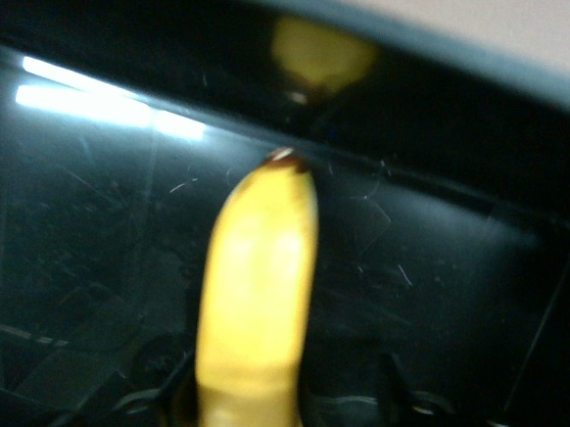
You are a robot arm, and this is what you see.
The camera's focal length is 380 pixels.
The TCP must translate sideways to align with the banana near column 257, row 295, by 0.01 metres to the left.
